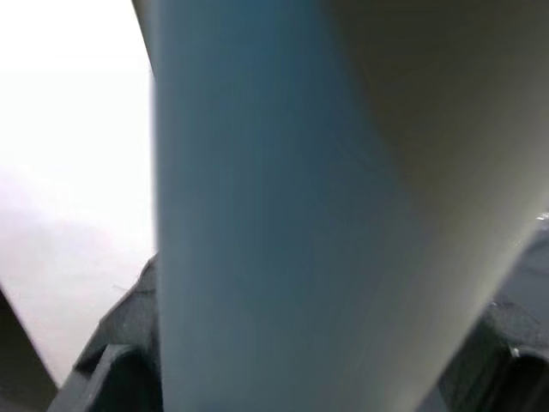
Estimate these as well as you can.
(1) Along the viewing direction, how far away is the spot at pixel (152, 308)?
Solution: 6.8 centimetres
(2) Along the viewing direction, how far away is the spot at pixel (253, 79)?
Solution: 4.5 centimetres
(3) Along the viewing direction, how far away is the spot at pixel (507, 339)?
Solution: 6.0 centimetres
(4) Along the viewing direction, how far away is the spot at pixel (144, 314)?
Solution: 6.8 centimetres
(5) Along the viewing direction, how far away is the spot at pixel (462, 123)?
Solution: 5.1 centimetres
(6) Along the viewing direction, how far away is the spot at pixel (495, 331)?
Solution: 6.1 centimetres
